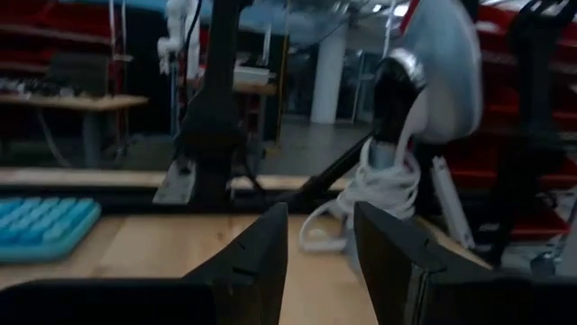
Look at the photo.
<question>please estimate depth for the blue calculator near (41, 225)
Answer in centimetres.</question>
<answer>31 centimetres</answer>
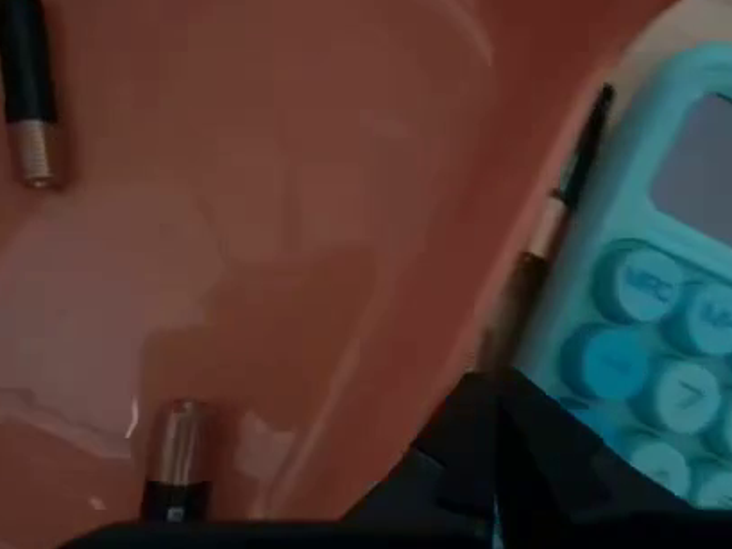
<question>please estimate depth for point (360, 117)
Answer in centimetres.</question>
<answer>15 centimetres</answer>
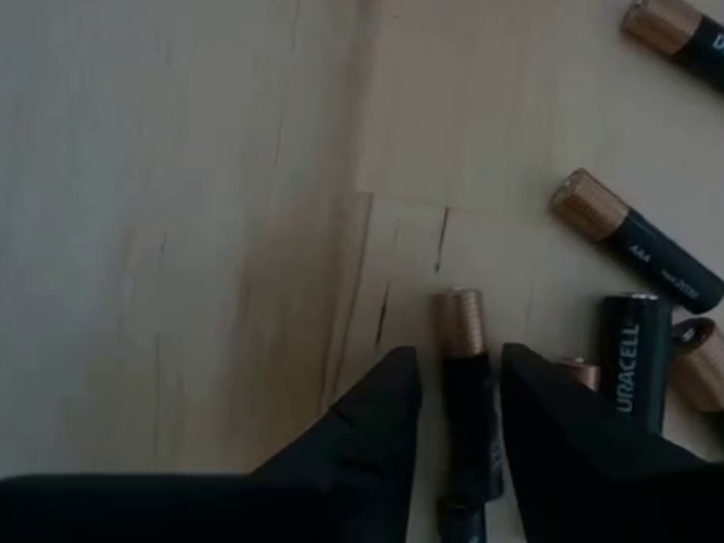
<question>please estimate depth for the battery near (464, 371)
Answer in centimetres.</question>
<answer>10 centimetres</answer>
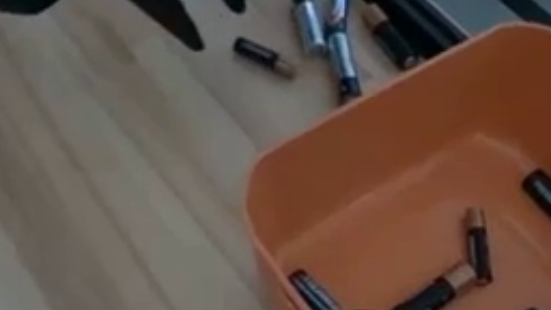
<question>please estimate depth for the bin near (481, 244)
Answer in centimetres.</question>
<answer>37 centimetres</answer>
